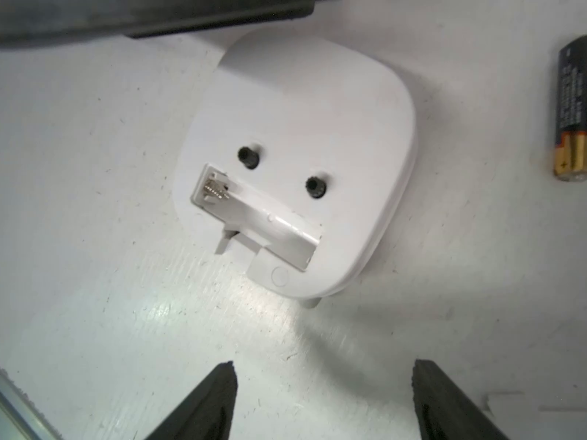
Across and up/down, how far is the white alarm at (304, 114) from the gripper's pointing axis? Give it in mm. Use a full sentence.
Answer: It's 2 mm left and 83 mm up in the gripper's frame.
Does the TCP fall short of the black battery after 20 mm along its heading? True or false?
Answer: true
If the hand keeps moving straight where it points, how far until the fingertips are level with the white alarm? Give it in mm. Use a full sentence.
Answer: The remaining forward travel before the fingers are even with the white alarm is 41 mm.
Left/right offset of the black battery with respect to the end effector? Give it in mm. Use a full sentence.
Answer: In the left-right direction, the black battery is displaced from the claw by 102 mm right.
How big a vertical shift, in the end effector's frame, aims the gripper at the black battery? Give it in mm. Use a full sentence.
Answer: To line the gripper up with the black battery in its own frame, it must move 86 mm up.
